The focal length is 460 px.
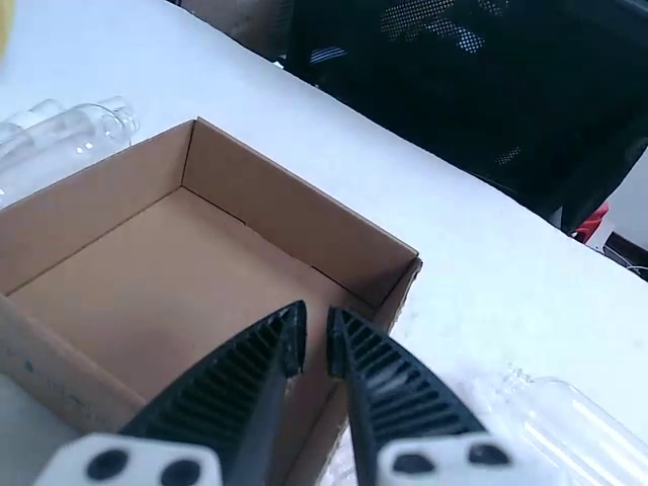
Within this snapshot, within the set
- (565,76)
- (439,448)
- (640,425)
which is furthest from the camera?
(565,76)

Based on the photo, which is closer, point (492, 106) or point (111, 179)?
point (111, 179)

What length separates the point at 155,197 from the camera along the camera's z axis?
0.911 ft

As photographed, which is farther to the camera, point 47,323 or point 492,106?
point 492,106

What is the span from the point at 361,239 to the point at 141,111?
20.5 cm

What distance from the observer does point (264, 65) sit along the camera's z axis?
473mm

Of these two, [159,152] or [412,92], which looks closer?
[159,152]

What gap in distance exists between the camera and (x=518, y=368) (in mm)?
291

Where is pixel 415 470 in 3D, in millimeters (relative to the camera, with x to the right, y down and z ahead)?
(16, 38, 75)

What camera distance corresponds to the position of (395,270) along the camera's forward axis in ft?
0.842

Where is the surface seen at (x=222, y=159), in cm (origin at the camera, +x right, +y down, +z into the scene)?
(-5.6, -4.5, 26.9)

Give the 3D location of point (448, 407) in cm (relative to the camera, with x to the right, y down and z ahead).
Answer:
(2.5, 3.4, 9.1)

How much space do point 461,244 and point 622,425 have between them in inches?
6.20

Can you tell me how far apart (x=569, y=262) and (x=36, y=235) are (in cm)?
39.5

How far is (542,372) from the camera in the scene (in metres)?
0.296

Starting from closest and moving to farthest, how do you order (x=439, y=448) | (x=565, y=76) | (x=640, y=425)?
1. (x=439, y=448)
2. (x=640, y=425)
3. (x=565, y=76)

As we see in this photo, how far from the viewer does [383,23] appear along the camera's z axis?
0.492 meters

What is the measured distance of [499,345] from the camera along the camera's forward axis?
0.300 m

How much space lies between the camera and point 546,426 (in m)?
0.266

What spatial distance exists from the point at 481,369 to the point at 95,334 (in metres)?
0.215

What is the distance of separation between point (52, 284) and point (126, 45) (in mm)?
270

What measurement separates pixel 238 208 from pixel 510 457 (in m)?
0.231

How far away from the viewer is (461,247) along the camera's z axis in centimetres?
36.3
